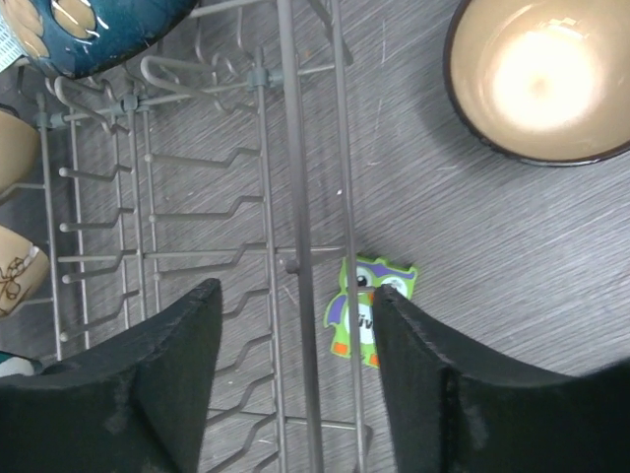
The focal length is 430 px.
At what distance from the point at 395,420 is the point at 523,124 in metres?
0.211

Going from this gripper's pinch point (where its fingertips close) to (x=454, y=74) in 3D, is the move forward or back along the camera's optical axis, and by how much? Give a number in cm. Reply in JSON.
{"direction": "forward", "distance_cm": 7.2}

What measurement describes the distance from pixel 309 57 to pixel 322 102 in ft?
0.111

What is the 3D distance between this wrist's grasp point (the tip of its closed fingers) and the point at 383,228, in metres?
0.153

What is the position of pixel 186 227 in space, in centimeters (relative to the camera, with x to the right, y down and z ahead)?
(-10.1, -0.7, 33.1)

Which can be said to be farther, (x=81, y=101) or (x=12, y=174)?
(x=81, y=101)

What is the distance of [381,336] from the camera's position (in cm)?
12.2

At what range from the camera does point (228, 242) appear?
0.322 m

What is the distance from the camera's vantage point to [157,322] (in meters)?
0.103

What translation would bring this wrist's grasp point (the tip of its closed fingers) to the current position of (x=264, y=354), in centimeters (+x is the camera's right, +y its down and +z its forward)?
(-3.2, 6.8, 16.8)

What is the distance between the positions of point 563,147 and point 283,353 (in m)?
0.221

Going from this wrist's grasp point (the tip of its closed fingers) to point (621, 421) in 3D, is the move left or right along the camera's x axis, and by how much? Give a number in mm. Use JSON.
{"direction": "right", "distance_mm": 32}

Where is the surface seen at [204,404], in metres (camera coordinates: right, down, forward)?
(-0.030, 0.046, 0.115)

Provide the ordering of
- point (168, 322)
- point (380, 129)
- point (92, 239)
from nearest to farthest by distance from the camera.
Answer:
point (168, 322), point (380, 129), point (92, 239)

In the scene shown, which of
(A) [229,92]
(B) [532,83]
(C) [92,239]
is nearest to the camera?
(B) [532,83]

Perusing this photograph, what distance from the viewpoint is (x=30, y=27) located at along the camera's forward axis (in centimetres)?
21.1

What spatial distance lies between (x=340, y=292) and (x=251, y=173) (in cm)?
10.9

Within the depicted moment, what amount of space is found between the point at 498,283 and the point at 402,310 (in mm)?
186

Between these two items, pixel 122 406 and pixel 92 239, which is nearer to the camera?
pixel 122 406

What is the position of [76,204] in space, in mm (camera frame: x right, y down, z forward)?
(-205, -27, 358)

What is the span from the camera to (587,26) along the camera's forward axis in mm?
235

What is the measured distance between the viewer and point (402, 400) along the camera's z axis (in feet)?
0.315

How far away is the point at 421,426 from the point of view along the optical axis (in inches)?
3.17

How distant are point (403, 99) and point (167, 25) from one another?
151mm

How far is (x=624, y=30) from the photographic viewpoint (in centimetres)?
22.3

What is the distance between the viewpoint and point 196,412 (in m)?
0.105

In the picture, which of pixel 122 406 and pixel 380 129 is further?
pixel 380 129
